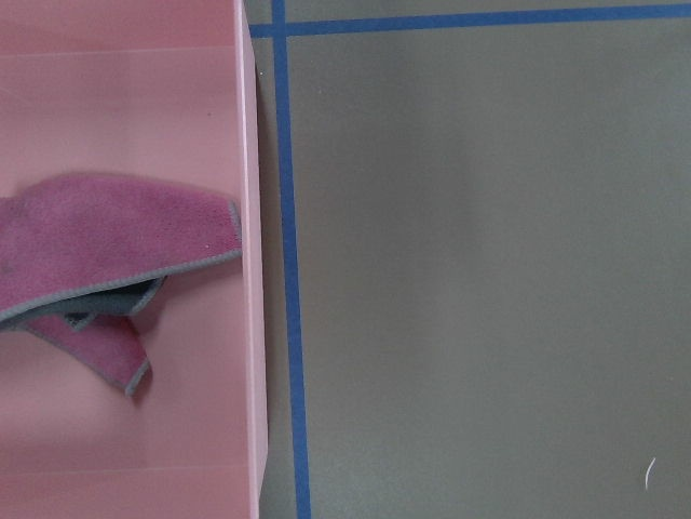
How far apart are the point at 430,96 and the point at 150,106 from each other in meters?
0.206

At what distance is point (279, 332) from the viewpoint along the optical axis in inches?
14.18

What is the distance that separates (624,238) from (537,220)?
6.6cm

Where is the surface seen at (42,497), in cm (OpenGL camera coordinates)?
(-20.6, -16.2, -33.6)

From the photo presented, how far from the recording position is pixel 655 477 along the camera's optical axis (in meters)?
0.358

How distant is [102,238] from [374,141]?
0.658 ft

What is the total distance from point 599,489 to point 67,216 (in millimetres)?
416

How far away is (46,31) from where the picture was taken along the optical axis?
1.121ft

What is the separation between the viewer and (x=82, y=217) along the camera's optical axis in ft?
1.093

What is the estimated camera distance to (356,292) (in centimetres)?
36.3

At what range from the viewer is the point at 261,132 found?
0.367 metres

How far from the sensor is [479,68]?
372mm

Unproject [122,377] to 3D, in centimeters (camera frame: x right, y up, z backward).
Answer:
(-15.3, -8.2, -34.1)

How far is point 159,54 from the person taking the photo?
366 millimetres

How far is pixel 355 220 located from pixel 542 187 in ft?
0.459

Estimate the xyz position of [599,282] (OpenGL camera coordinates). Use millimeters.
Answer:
(185, -18, -365)

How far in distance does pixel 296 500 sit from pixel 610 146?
34.4 cm

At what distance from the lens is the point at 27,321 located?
0.344 m
